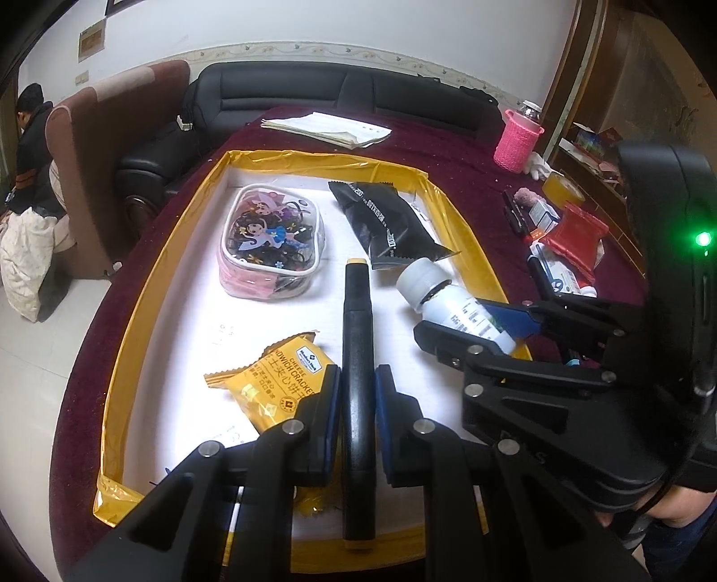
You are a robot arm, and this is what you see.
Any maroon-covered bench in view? Yes.
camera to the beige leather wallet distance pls Beige leather wallet not found.
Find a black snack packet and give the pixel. (385,220)
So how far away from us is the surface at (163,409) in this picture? 115 mm.
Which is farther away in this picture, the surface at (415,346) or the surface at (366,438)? The surface at (415,346).
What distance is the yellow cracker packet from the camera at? 117 mm.
